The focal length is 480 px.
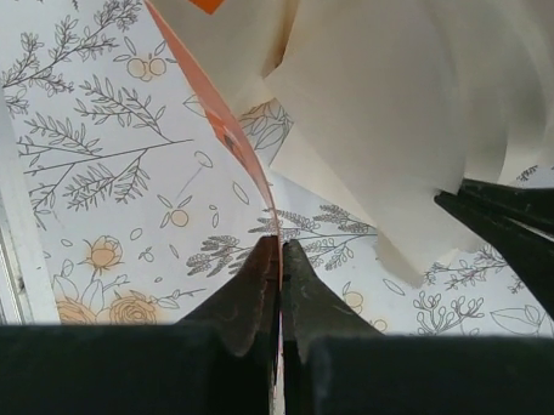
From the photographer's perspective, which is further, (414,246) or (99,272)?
(99,272)

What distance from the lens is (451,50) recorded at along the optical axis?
130 mm

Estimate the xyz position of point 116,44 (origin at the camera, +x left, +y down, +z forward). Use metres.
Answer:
(0.078, -0.079, 0.226)

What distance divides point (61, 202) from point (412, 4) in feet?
0.666

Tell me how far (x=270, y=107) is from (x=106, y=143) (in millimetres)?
86

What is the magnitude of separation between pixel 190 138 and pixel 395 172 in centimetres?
10.6

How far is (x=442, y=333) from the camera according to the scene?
0.248 metres

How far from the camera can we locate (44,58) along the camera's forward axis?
23.1 centimetres

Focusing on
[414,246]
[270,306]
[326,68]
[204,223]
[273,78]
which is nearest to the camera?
[270,306]

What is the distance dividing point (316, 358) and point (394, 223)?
18.0cm

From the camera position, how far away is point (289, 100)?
7.75 inches

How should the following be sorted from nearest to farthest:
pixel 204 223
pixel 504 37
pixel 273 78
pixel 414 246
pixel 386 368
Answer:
pixel 386 368 < pixel 504 37 < pixel 273 78 < pixel 414 246 < pixel 204 223

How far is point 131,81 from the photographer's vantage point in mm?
230

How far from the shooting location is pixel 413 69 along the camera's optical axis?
0.138 meters

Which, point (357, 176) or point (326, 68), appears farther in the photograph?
point (357, 176)

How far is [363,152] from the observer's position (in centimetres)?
18.4

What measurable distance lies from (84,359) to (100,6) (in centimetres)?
22.8

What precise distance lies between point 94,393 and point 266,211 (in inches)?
8.24

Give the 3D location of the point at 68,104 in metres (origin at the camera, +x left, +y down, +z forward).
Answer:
(0.104, -0.052, 0.236)

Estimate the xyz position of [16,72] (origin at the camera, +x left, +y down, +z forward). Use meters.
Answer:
(0.130, -0.068, 0.234)

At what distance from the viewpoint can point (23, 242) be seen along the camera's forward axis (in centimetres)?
26.3

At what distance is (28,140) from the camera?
24.3 centimetres

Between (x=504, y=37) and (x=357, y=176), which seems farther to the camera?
(x=357, y=176)
